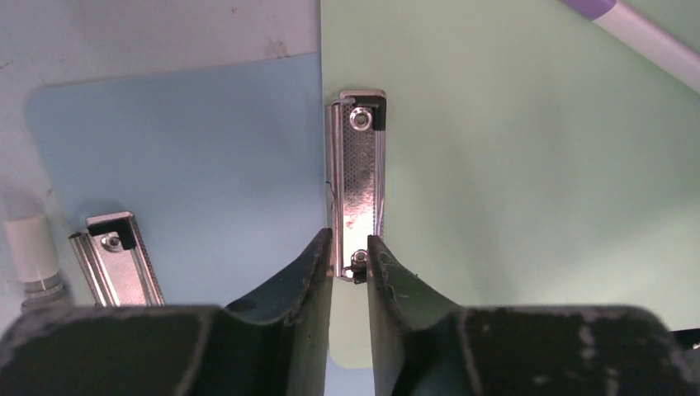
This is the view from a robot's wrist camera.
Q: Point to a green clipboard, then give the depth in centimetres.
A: [513, 207], 20 centimeters
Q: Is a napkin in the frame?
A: No
